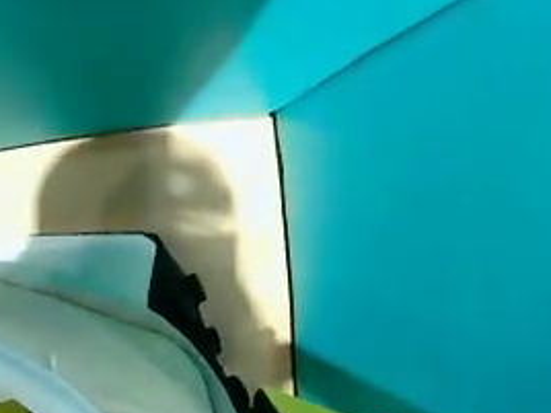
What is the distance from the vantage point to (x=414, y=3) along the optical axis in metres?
0.075

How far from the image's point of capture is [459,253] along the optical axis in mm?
85

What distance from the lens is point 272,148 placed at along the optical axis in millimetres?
161

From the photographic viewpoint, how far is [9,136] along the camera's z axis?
0.361ft

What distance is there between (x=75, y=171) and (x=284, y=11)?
0.305 ft

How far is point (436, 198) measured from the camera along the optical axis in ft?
0.296

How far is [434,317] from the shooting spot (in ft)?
0.305

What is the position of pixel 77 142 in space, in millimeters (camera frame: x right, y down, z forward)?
(-64, -22, 132)

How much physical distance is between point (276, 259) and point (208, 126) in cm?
5.4

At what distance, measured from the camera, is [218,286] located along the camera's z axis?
0.152 meters

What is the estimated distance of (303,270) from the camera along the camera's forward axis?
0.501ft

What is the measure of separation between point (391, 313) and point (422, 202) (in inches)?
1.23

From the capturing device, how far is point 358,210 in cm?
11.9

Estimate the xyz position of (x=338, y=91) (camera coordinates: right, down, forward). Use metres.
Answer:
(0.019, -0.032, 0.119)

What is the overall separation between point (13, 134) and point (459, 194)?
0.386 ft

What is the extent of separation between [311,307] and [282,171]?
0.162ft

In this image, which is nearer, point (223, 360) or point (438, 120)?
point (438, 120)

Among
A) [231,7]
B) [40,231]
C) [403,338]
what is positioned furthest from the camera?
[40,231]

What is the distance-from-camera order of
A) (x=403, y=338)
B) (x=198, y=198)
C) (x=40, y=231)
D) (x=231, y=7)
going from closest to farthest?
(x=231, y=7)
(x=403, y=338)
(x=40, y=231)
(x=198, y=198)

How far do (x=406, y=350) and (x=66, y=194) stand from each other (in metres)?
0.113

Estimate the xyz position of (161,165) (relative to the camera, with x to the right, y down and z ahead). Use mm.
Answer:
(-38, -14, 144)

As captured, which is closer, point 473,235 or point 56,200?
point 473,235
